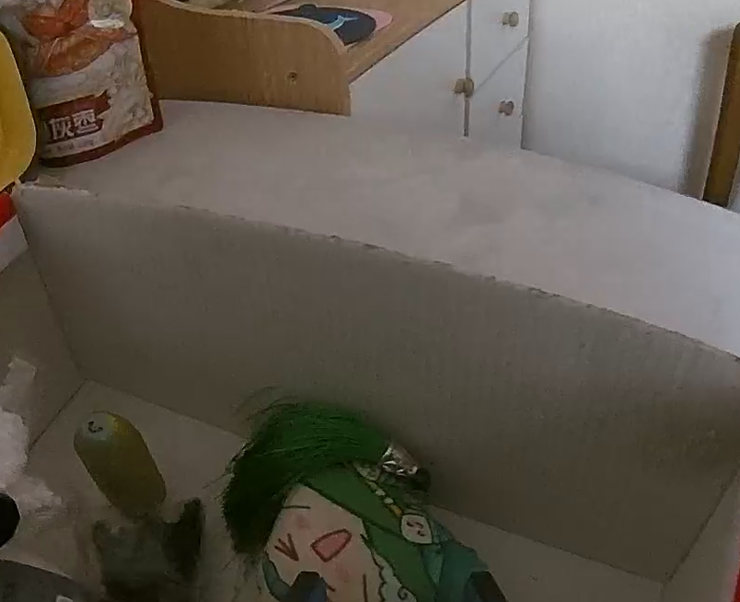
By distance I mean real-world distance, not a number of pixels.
[request] If I drew a straight line from pixel (62, 478) to pixel (554, 440), how long would it be? No need to be exact.
[reply] roughly 0.20 m
[request] How far is the green-haired plush doll near (364, 549) from where the picture was taken? No need to be exact.
[reply] roughly 0.19 m
[request] Estimate the camera's range to pixel (653, 423). No need to be exact.
[reply] roughly 0.17 m
